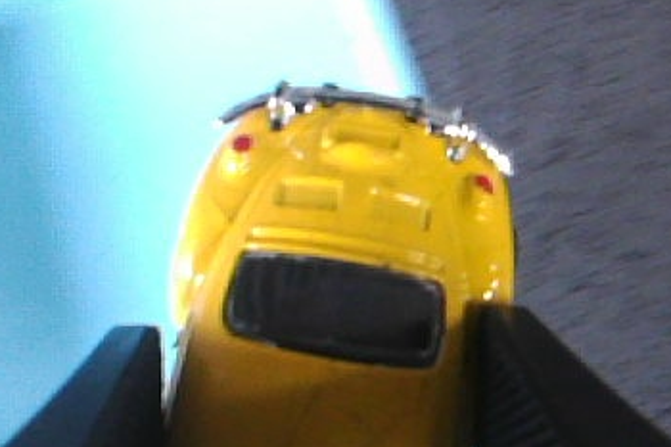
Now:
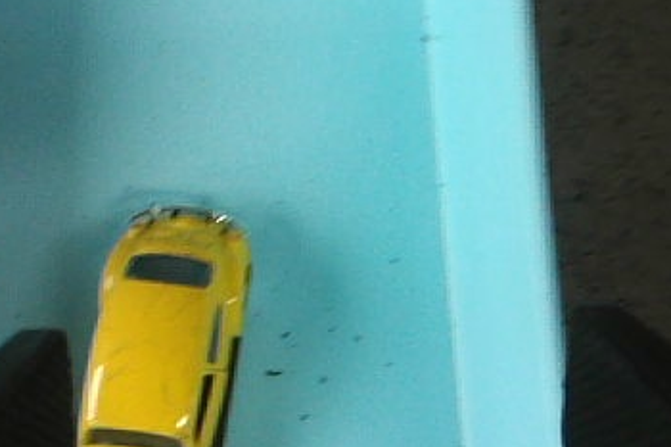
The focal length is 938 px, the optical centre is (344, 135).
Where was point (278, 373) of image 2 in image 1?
hidden
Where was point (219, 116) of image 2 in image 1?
[179, 160]
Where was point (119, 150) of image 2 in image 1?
[92, 217]
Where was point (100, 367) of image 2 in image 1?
out of view
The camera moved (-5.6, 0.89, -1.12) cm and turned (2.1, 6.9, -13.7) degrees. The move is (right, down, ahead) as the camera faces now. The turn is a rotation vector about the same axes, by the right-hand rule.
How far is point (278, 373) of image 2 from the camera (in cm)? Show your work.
In image 1: hidden, so can't triangulate
Depth by eye ≈ 31.7 cm
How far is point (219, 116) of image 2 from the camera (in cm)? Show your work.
In image 1: (179, 160)
Lens distortion: small
Corrected for the turn = (179, 160) rotated by (-2.1, -6.9, 13.7) degrees = (55, 141)
Shift in x = 55 - 219 = -164 px
Pixels from centre = 55 - 344 = -289 px
Depth = (focal length * move right - pixels from centre * move ahead) / shift = (938 * (-5.6) - (-289) * (-1.12)) / (-164) = (-5252.8 - 323.68) / (-164) = -5576.48 / (-164) = 34.0 cm
